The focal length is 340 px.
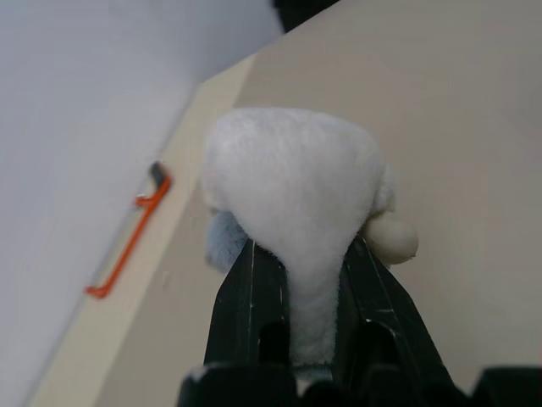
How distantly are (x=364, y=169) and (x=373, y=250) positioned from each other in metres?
0.02

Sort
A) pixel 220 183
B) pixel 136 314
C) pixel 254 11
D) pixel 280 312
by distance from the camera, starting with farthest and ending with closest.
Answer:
pixel 254 11 > pixel 136 314 > pixel 220 183 > pixel 280 312

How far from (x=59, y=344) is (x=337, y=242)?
0.60 meters

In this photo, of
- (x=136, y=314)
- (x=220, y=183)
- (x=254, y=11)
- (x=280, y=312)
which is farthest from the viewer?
(x=254, y=11)

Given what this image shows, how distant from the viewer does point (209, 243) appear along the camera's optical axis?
10.4 centimetres

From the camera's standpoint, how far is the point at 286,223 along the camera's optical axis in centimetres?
7.2

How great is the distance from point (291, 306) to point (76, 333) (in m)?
0.56

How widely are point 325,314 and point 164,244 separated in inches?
16.79

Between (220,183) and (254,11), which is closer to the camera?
(220,183)

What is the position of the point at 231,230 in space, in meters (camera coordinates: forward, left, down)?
(0.092, 0.011, 0.007)

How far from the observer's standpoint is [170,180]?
57.6 centimetres

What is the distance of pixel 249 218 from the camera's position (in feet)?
0.25

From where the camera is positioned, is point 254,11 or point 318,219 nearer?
point 318,219

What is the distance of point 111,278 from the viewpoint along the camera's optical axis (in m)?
0.52

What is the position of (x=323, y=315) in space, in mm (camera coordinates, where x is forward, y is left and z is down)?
(71, -11, 23)

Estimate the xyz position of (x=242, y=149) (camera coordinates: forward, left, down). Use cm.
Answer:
(8.0, 0.7, -1.4)

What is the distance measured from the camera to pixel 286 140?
0.08m

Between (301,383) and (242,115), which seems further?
(242,115)

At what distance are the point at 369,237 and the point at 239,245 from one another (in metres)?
0.03

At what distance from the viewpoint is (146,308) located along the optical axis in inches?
15.98

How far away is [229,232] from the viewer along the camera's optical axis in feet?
0.30

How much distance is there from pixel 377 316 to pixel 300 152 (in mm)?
39

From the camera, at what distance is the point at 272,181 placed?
0.07 meters
